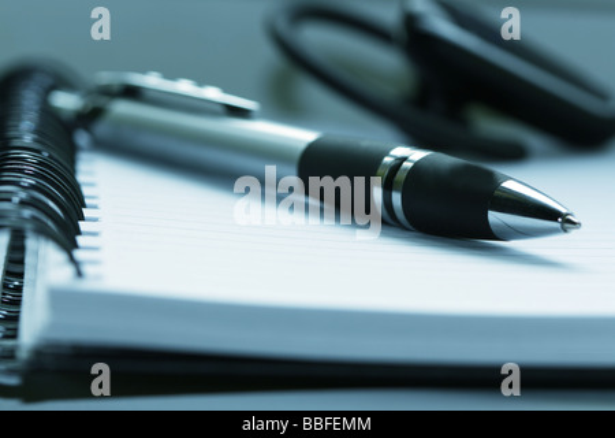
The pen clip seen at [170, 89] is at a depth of 24.7 cm.
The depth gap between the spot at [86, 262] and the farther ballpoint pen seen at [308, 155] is 4.8 cm.
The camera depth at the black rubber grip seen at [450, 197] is 18.5 cm.
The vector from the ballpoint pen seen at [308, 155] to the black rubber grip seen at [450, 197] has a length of 3.6 cm.
